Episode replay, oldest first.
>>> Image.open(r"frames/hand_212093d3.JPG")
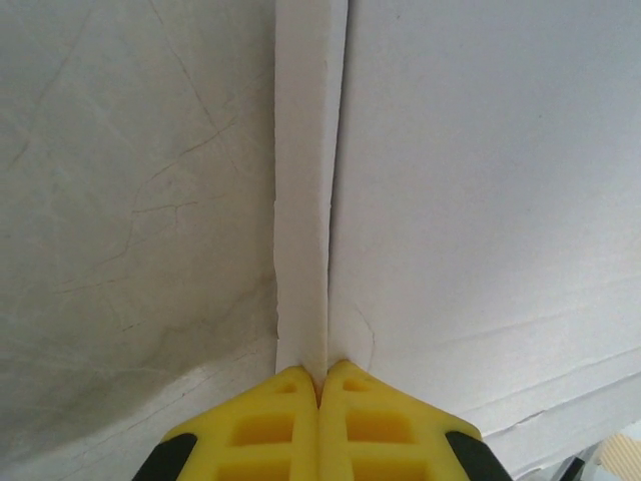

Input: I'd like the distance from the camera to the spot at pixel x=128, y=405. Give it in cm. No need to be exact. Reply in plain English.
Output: 9 cm.
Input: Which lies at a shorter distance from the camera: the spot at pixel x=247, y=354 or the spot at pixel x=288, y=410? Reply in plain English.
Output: The closer one is the spot at pixel x=288, y=410.
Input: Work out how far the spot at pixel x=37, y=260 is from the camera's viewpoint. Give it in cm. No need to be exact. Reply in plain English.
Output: It's 7 cm away.
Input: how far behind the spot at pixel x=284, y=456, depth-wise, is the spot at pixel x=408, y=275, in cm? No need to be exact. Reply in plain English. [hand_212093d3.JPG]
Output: 5 cm, approximately.
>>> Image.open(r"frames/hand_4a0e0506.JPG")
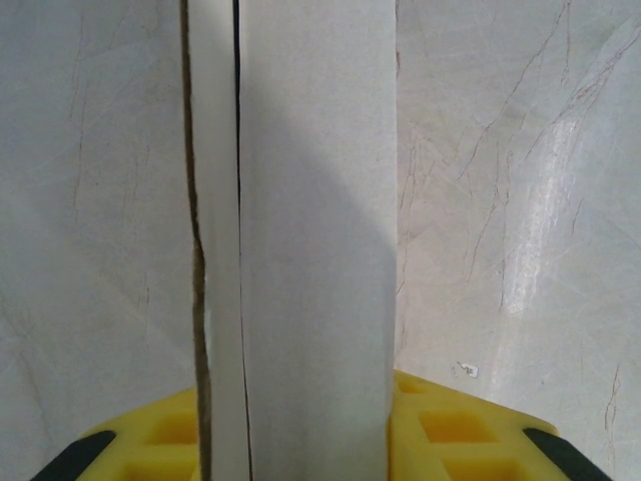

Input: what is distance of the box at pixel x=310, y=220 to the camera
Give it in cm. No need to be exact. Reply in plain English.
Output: I'd estimate 6 cm.
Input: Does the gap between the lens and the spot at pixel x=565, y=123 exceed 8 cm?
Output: yes
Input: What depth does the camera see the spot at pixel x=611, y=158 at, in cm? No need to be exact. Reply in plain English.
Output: The camera is 19 cm from the spot at pixel x=611, y=158.
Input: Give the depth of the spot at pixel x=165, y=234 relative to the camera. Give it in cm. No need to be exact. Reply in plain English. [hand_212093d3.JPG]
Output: The depth is 8 cm.
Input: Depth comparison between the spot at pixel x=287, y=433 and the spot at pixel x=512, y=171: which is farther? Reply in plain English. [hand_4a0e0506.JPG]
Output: That's the spot at pixel x=512, y=171.
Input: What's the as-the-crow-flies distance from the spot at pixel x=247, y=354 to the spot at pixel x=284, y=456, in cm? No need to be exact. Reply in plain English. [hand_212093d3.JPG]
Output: Somewhere around 5 cm.
